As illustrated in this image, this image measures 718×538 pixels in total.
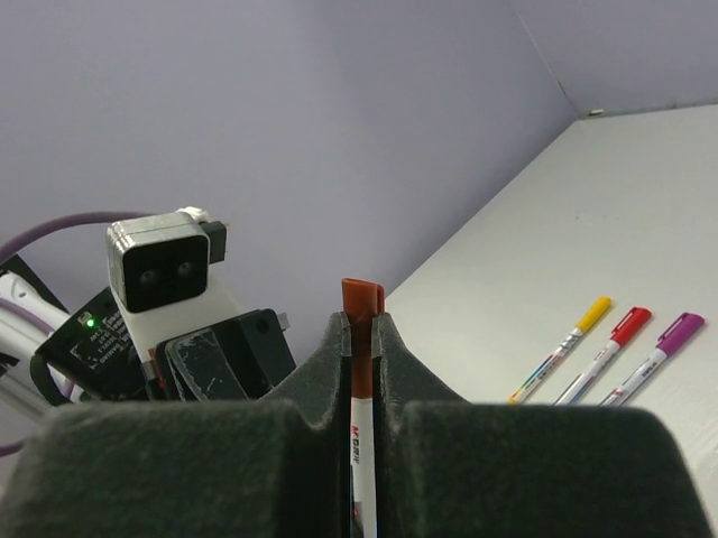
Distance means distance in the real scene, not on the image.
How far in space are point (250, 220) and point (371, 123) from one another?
0.845 ft

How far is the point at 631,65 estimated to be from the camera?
648 mm

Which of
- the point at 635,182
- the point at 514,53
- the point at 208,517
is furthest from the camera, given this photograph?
the point at 514,53

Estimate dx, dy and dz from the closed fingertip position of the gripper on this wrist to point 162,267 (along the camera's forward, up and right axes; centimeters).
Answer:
(6.2, 1.9, -9.7)

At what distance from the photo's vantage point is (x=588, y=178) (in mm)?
621

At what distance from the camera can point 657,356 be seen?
0.344 m

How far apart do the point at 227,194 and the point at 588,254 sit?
53.2 cm

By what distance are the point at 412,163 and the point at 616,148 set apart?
0.313m

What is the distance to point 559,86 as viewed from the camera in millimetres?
796

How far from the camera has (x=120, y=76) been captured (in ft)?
2.060

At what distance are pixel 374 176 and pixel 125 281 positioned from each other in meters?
0.595

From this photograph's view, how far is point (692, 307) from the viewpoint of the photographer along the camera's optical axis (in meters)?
0.363

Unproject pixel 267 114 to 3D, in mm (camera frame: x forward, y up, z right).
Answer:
(691, 252, -156)

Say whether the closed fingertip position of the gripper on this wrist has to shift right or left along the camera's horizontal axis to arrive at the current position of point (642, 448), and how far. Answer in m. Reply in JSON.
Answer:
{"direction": "right", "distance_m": 0.022}

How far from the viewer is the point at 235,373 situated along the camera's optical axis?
210 mm

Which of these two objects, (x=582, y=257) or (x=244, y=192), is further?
(x=244, y=192)

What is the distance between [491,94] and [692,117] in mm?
312

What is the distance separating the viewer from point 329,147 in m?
0.727

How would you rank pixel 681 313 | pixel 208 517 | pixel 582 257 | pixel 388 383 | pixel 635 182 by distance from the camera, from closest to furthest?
pixel 208 517 → pixel 388 383 → pixel 681 313 → pixel 582 257 → pixel 635 182

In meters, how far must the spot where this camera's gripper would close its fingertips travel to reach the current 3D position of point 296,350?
0.675

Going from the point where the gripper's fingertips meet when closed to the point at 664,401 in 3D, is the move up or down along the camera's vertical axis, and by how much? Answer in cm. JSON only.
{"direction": "down", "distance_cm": 7.8}

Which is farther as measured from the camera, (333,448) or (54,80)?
(54,80)

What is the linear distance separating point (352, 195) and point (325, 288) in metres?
0.171

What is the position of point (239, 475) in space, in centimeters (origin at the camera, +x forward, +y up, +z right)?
(3.2, -1.5, -0.9)

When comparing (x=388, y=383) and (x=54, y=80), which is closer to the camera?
(x=388, y=383)

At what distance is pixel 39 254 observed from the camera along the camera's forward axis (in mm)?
634

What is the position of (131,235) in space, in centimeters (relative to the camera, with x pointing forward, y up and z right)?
(19.9, 1.8, -10.7)
